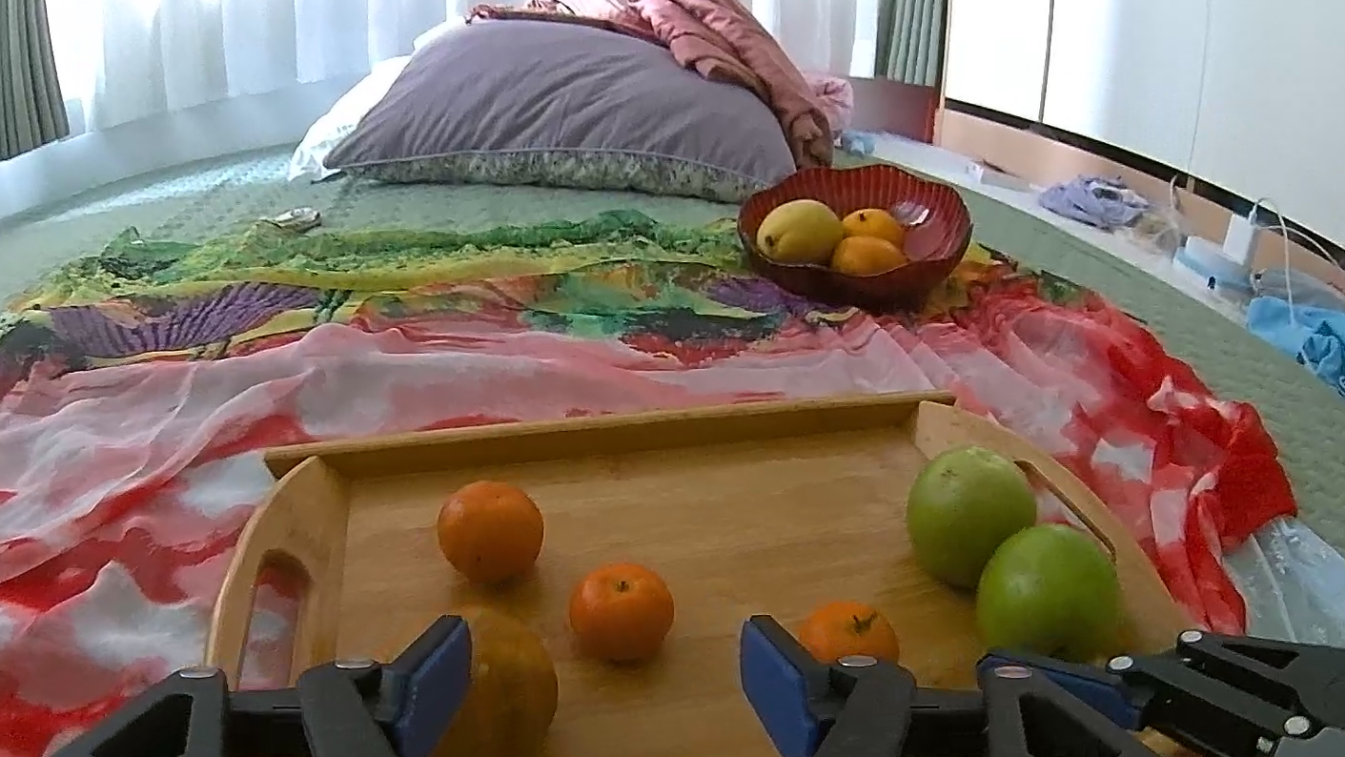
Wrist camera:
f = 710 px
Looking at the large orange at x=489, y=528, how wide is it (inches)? 1.6 inches
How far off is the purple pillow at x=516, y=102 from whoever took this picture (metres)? 0.896 metres
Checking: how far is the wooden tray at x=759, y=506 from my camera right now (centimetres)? 32.2 centimetres
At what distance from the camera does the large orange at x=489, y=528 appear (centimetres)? 26.0 centimetres
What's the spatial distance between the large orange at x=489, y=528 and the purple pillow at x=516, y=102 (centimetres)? 82.4 centimetres
